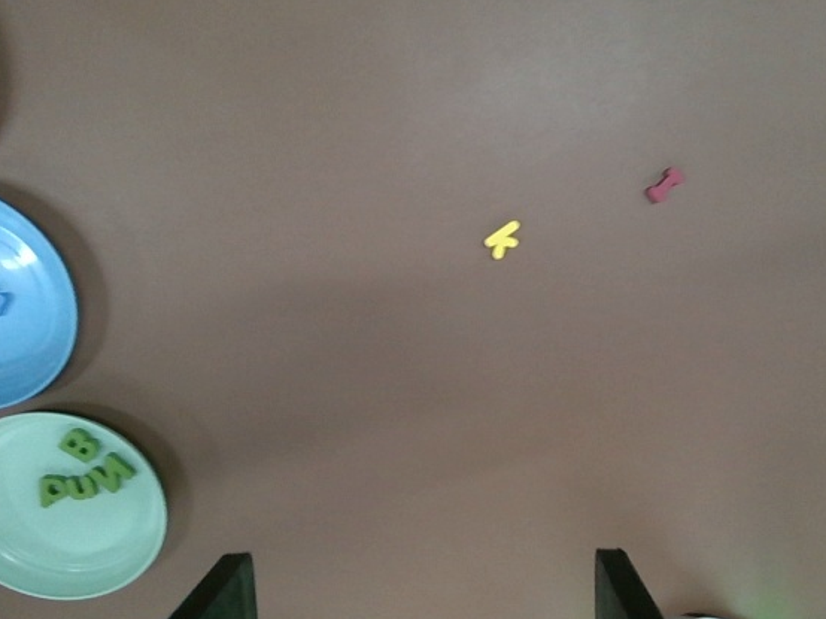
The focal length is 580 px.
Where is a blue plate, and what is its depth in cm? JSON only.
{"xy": [29, 285], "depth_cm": 50.0}
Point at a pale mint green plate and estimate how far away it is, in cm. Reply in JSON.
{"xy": [61, 546], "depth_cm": 57.3}
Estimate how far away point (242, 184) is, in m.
0.499
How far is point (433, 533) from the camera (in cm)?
60.8
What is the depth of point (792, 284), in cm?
56.6
